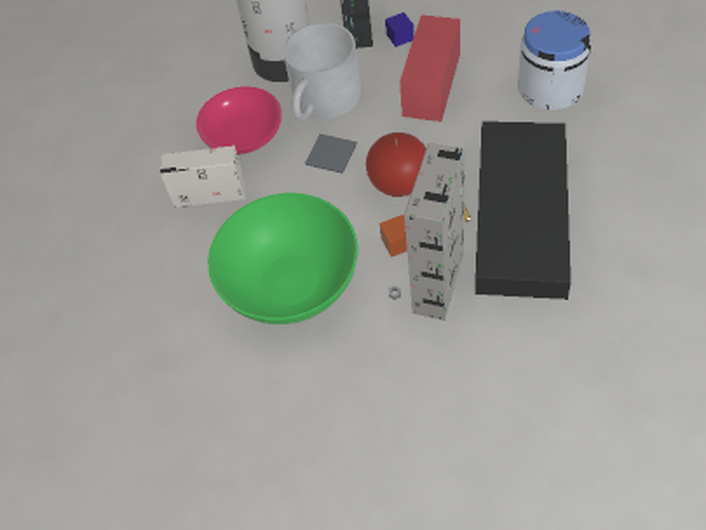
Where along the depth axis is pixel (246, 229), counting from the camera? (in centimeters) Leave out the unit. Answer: 100.9
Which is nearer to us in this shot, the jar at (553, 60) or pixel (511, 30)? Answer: jar at (553, 60)
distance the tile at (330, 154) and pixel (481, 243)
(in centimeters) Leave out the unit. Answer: 24.1
